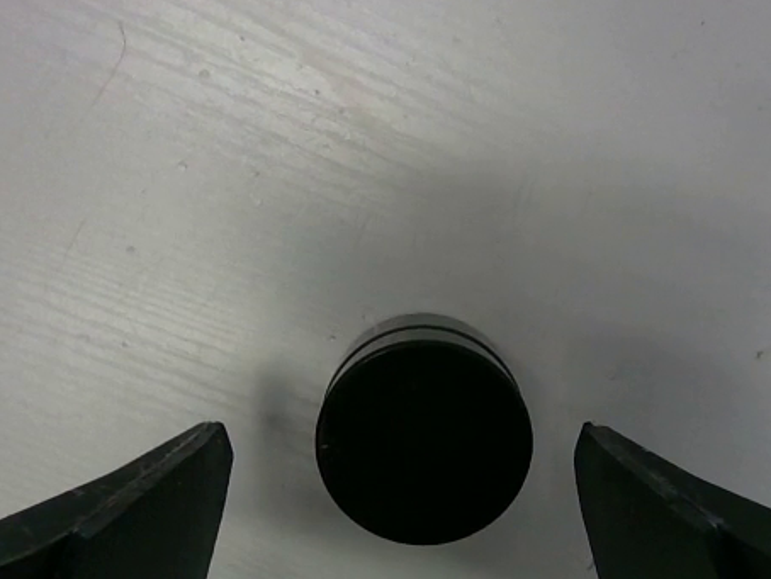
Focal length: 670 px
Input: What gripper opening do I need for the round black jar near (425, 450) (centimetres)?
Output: Approximately 4.7 centimetres.
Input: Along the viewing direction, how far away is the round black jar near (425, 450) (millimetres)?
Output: Its depth is about 145 millimetres.
